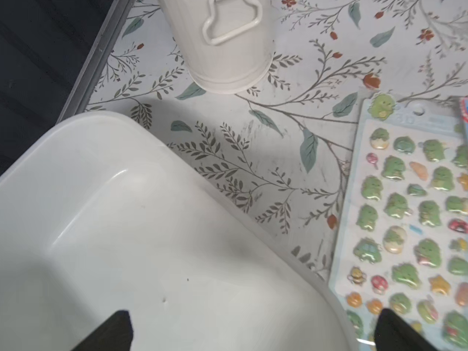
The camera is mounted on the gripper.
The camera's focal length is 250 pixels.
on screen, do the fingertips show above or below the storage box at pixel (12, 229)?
below
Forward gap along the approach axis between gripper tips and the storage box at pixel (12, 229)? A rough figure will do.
about 9 cm
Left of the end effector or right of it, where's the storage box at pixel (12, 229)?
left
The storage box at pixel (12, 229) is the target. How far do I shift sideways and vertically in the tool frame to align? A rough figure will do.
left: 18 cm and down: 3 cm
